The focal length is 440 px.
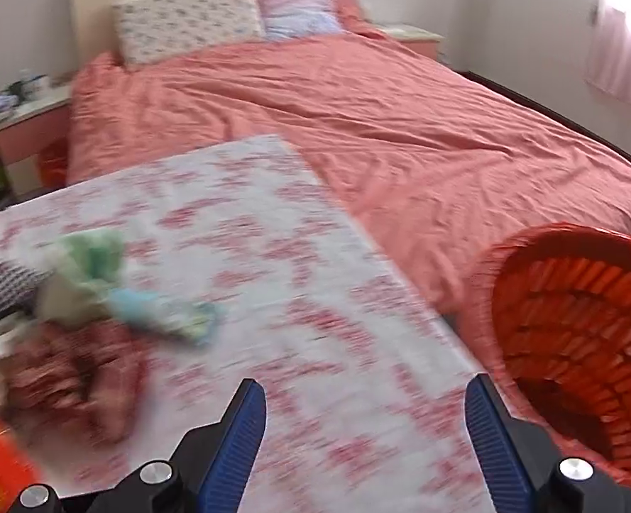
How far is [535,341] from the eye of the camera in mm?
452

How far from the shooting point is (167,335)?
0.277 metres

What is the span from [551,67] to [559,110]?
292 mm

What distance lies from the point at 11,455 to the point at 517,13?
10.602 feet

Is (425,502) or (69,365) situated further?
(69,365)

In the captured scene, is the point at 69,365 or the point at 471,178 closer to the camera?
the point at 69,365

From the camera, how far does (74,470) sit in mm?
200

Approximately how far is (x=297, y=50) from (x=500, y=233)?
1.410 meters

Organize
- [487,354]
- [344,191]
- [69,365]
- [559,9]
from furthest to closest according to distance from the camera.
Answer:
[559,9] → [344,191] → [487,354] → [69,365]

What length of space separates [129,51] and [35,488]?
2026mm

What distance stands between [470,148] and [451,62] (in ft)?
7.348

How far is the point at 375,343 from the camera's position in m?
0.271

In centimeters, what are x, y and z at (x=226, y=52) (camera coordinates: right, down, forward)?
(-41.2, -90.1, 177.8)

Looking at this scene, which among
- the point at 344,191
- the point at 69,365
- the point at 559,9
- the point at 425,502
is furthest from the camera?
the point at 559,9

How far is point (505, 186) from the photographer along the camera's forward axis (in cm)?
88.9

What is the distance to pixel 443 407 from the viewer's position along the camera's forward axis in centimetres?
23.2

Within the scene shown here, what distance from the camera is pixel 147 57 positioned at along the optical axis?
67.16 inches

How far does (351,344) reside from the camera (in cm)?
27.0

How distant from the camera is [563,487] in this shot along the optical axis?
63 millimetres

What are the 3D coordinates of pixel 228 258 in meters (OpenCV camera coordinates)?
(-0.068, 0.001, 0.336)

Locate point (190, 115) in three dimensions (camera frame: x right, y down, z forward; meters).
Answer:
(-0.384, -0.425, 1.244)

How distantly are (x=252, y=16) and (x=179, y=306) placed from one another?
1990 millimetres

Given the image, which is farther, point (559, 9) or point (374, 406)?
point (559, 9)
